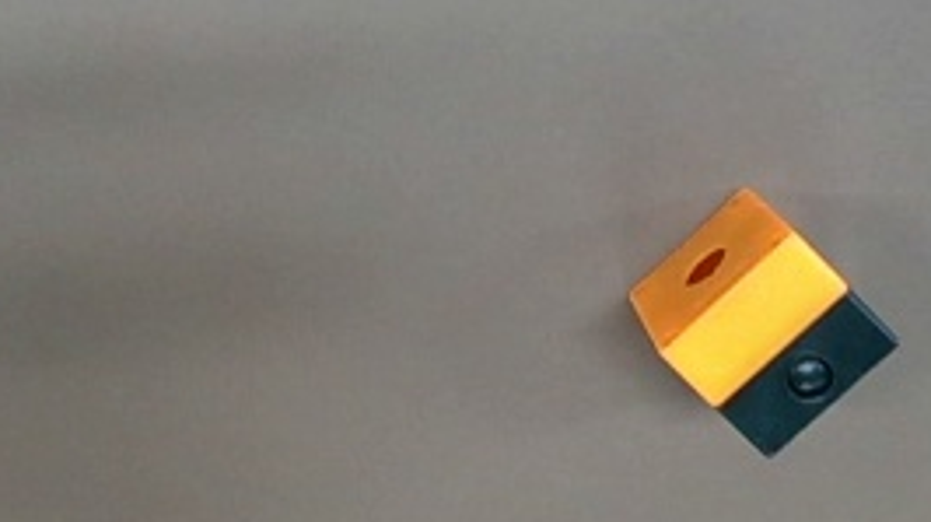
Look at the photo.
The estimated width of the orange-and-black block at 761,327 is 8.8 centimetres.
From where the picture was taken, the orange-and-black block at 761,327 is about 53.3 centimetres away.
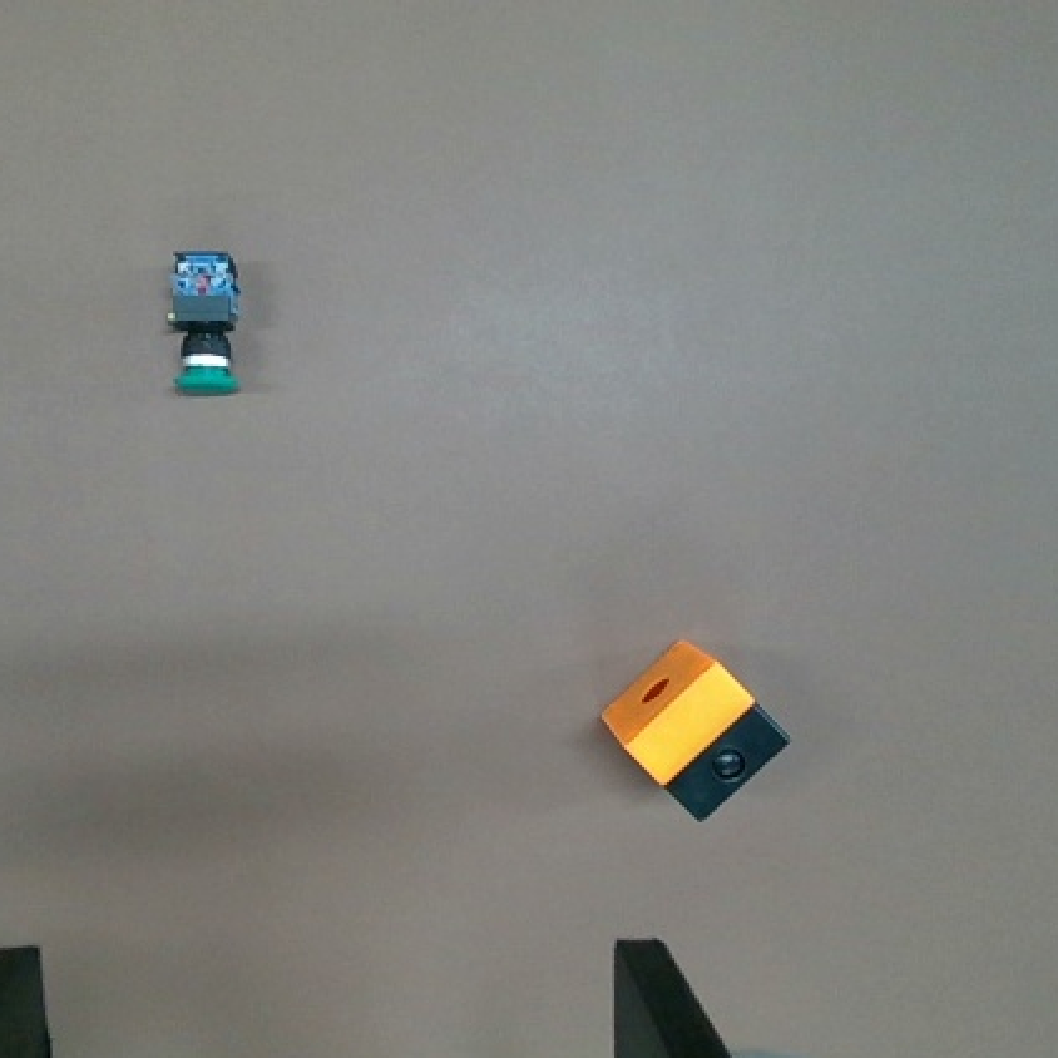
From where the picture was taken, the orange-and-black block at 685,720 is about 55.0 centimetres away.
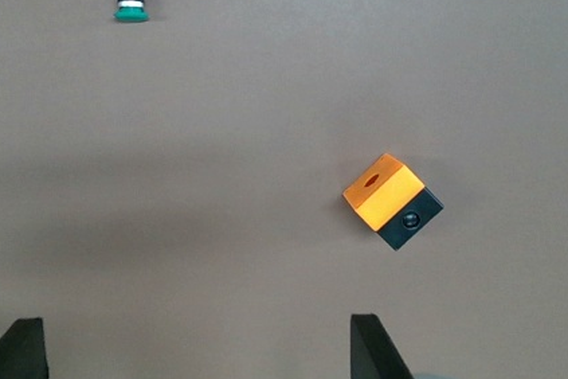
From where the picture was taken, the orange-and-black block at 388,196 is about 55.0 centimetres away.
